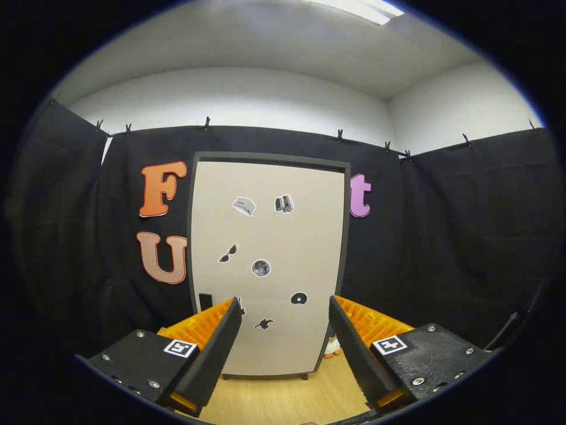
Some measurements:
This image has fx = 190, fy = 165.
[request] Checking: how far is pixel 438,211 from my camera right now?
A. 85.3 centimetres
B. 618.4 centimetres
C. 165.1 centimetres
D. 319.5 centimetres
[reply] A.
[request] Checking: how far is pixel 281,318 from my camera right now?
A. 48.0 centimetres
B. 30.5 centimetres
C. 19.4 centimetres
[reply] B.
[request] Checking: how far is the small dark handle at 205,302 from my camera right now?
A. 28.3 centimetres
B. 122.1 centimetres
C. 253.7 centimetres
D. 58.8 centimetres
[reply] A.
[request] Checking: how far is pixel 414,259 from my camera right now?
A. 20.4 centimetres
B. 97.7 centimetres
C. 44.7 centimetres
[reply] B.
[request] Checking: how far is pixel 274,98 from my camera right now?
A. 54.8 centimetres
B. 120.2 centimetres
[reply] B.
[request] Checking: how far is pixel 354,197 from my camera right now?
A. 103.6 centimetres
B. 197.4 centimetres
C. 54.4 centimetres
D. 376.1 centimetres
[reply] A.
